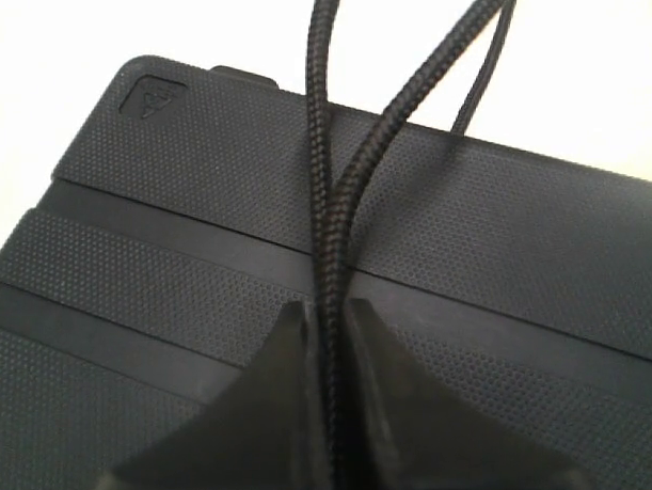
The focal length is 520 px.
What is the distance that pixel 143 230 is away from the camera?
0.14 meters

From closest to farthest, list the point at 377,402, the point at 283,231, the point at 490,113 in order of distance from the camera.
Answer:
the point at 377,402, the point at 283,231, the point at 490,113

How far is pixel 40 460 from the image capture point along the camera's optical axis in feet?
0.38

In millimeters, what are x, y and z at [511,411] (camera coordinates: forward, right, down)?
(114, 39, 35)

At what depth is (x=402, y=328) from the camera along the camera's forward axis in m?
0.12

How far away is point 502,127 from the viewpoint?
232 millimetres

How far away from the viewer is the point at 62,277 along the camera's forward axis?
0.430 feet

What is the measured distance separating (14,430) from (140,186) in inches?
2.48

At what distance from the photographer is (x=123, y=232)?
0.14 m

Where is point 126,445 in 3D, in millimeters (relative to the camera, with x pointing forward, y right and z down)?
(117, -43, 44)

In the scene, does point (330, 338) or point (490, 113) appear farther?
point (490, 113)

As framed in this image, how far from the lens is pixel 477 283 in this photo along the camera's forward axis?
0.12 m

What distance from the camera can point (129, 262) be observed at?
0.13 m

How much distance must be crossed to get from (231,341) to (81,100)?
184 millimetres

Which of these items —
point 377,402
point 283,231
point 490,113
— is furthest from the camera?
point 490,113

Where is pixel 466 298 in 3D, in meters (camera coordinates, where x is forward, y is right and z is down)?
(0.122, 0.033, 0.012)

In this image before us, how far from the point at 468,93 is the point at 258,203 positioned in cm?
14.2

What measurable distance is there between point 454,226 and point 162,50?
195mm

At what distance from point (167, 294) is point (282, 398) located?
62 mm

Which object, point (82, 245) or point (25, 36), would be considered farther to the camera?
point (25, 36)

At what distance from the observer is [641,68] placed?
0.24 m

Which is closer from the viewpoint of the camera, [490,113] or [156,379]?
[156,379]

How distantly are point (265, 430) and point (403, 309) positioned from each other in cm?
6.1
